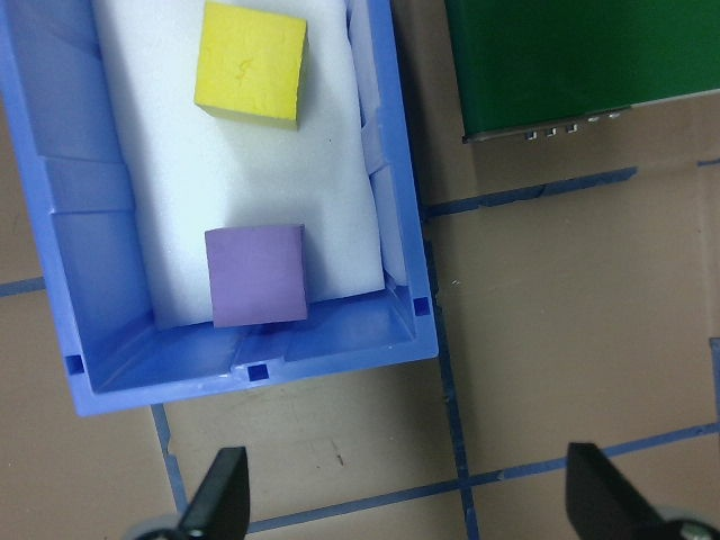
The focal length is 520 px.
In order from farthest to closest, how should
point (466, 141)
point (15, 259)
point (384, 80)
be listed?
point (15, 259) > point (466, 141) > point (384, 80)

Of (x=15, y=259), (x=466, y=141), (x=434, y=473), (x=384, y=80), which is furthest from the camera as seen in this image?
(x=434, y=473)

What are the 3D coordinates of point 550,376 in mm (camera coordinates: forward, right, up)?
(443, 158, -90)

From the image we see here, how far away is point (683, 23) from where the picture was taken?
339 millimetres

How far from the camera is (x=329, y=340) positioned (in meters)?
0.312

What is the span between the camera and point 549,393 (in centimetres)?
44.5

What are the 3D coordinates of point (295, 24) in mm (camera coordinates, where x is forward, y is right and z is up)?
(312, -41, 148)

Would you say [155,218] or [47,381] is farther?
[47,381]

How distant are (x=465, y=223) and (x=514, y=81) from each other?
117 millimetres

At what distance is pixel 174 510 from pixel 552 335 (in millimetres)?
352

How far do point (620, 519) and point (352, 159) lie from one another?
0.307 metres

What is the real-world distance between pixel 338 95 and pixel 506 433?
1.022 ft

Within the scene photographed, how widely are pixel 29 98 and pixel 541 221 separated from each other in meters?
0.356

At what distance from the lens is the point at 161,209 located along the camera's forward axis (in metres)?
0.375

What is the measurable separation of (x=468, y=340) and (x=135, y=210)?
27.7 centimetres

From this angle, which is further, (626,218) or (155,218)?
(626,218)

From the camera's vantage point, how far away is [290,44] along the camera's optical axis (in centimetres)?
31.4

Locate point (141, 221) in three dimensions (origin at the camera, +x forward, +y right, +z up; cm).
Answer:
(37.5, -16.1, 3.6)

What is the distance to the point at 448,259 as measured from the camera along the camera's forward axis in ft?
1.381

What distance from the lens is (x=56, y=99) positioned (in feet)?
0.982

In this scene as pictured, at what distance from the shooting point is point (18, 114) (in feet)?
0.881

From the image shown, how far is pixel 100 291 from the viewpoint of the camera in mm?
309
